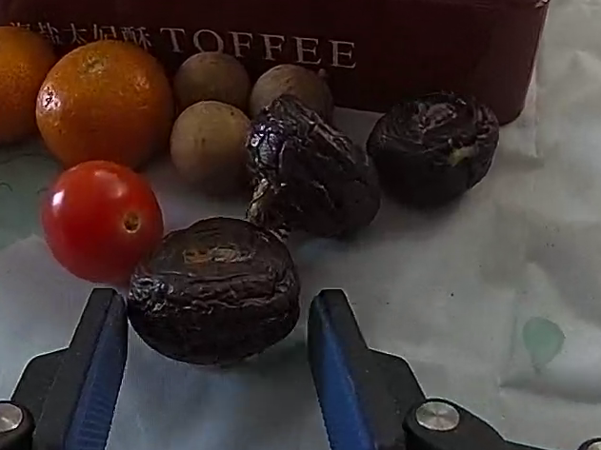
Input: Measured against the dark wrinkled fruit at 216,292, does the orange at 105,104 sit left or right in the frame?
Output: left
Input: Direction check: does moving the dark wrinkled fruit at 216,292 to the red cherry tomato at 100,215 mean going left or right in the image?
Output: left
Input: Looking at the picture, is the red cherry tomato at 100,215 down or up from the orange at 105,104? Just say which.
Output: down
Input: Is the dark wrinkled fruit at 216,292 over 5 centimeters across?
Output: No.
Input: Toward the dark wrinkled fruit at 216,292, does the red cherry tomato at 100,215 need to move up or down in the image?
Output: down
